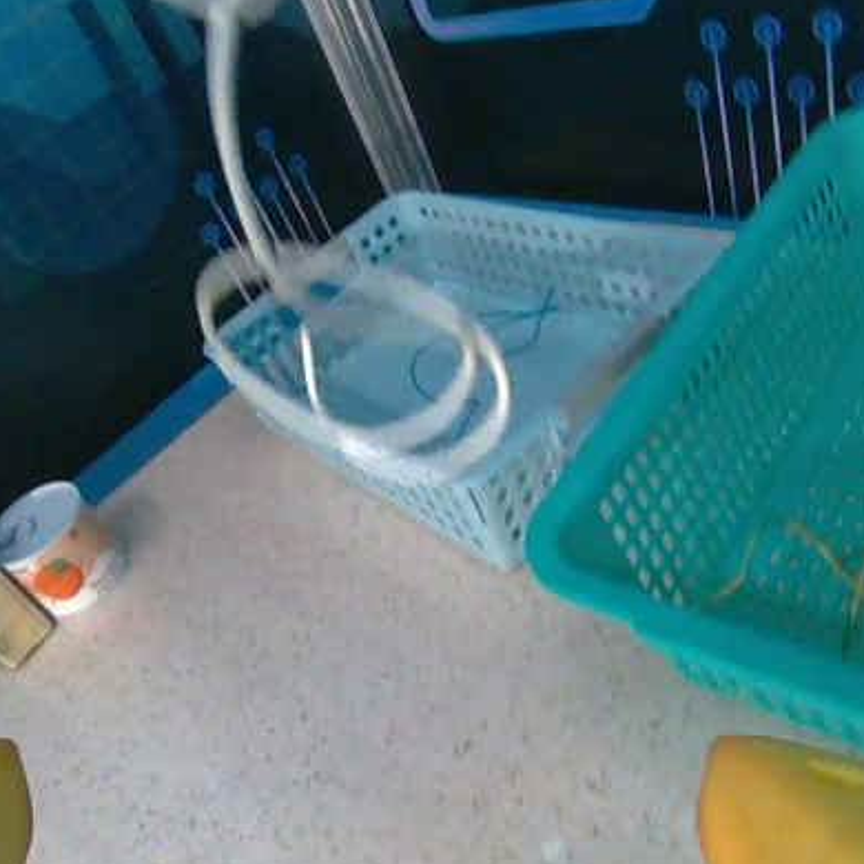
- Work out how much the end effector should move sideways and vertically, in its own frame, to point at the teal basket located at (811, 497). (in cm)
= right 22.2, then down 12.9
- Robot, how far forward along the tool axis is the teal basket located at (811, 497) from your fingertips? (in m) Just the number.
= 0.300
